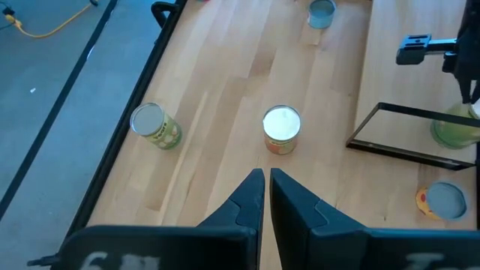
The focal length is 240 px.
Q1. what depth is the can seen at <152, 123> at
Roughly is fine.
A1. 46cm

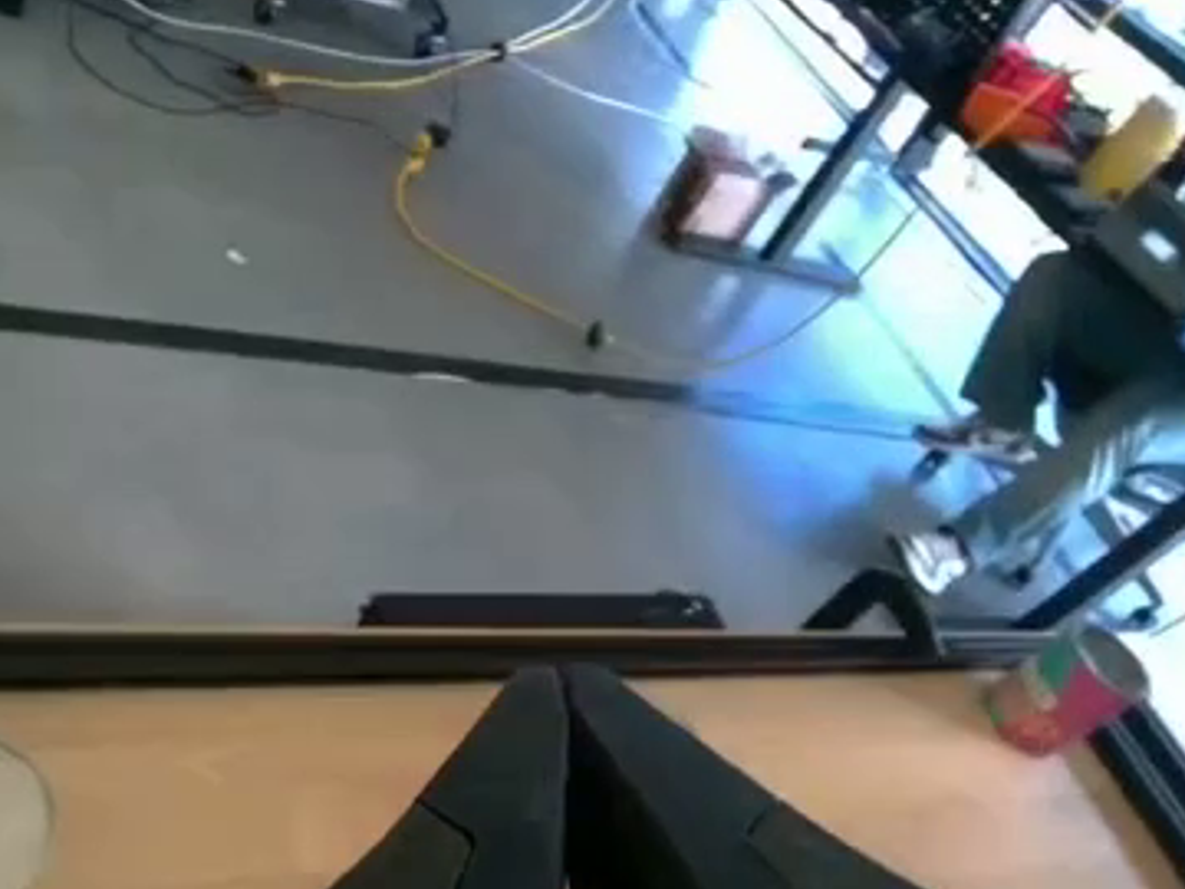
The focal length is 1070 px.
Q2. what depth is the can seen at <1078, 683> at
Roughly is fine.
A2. 72cm

